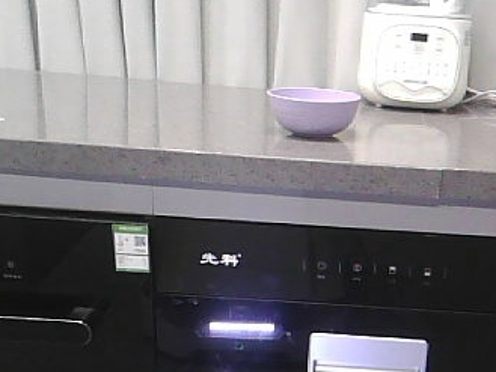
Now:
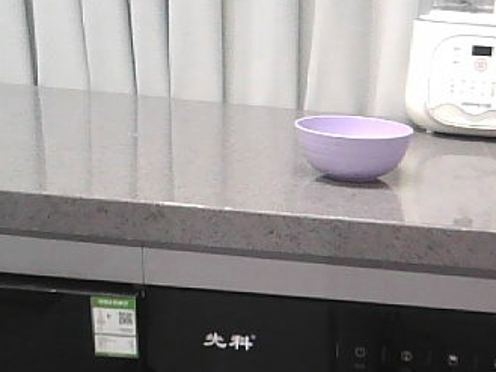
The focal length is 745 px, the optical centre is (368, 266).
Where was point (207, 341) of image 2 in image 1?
[203, 259]
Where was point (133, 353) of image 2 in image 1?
[146, 268]
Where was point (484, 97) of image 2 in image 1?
[422, 75]
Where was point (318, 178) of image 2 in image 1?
[287, 136]
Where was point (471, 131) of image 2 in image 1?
[412, 104]
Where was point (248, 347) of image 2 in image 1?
[235, 263]
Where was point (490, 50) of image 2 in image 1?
[426, 36]
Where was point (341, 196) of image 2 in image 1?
[305, 147]
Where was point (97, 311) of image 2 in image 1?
[117, 235]
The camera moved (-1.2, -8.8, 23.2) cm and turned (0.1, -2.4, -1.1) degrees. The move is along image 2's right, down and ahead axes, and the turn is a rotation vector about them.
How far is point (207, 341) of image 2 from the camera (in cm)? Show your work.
Same point in image 1: (203, 259)
Lens distortion: small
With the camera's turn undone = (203, 259) rotated by (-0.1, 2.4, 1.1) degrees = (236, 258)
Shift in y = 258 - 341 = -83 px
Pixels from centre = 258 - 266 = -8 px
Depth = (focal length * move down - pixels from centre * move ahead) / shift = (745 * (-8.8) - (-8) * 23.2) / (-83) = (-6556 - (-185.6)) / (-83) = -6370.4 / (-83) = 76.8 cm
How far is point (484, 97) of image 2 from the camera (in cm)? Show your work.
Same point in image 1: (422, 75)
Lens distortion: small
With the camera's turn undone = (422, 75) rotated by (-0.1, 2.4, 1.1) degrees = (457, 77)
Shift in x = 457 - 484 = -27 px
Pixels from centre = 457 - 368 = 89 px
Depth = (focal length * move right - pixels from centre * move ahead) / shift = (745 * (-1.2) - 89 * 23.2) / (-27) = (-894 - 2064.8) / (-27) = -2958.8 / (-27) = 109.6 cm
